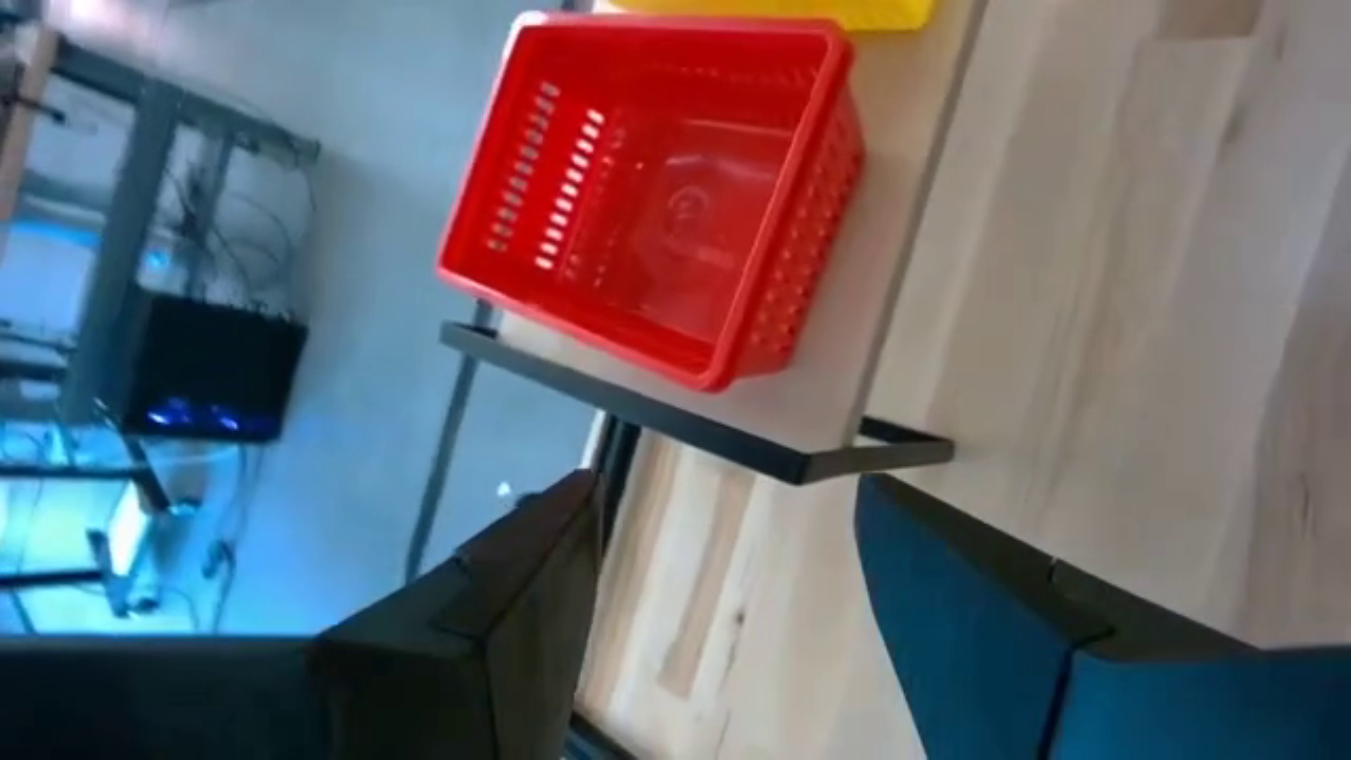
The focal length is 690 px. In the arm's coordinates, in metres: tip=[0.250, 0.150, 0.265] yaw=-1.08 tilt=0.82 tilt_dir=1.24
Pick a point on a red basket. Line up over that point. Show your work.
Red basket: pixel (663, 176)
Where the gripper would land: (1044, 524)
Gap right in the image ≈ -0.110 m
Gap up in the image ≈ 0.150 m
Image right, in the arm's axes = (cos(yaw), sin(yaw)) = (cos(-1.08), sin(-1.08)) = (0.471, -0.882)
Image up, in the arm's axes = (-sin(yaw), cos(yaw)) = (0.882, 0.471)
Move = gap right × image right + gap up × image up = -0.110 × (0.471, -0.882) + 0.150 × (0.882, 0.471) = (0.080, 0.168) m
Goal = tip + move = (0.250, 0.150) + (0.080, 0.168) = (0.330, 0.318) m
Distance to move = √(0.080² + 0.168²) = 0.186 m
Lined up to begin with (within 0.02 m)? 0.186 ≥ 0.02, so no
